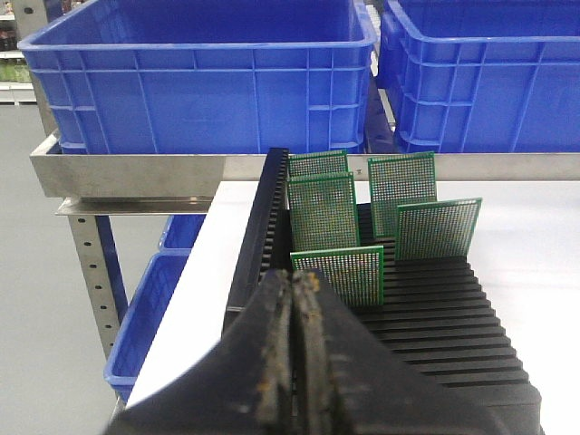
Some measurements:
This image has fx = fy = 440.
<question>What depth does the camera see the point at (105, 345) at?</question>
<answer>94 cm</answer>
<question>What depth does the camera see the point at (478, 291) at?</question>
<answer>34 cm</answer>
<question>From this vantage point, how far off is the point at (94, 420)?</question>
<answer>115 cm</answer>
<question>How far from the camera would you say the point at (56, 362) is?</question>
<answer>132 cm</answer>
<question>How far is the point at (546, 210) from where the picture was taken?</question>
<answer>51 cm</answer>
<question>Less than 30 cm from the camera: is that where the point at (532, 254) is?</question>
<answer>no</answer>
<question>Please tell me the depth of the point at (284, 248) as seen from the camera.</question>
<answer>35 cm</answer>
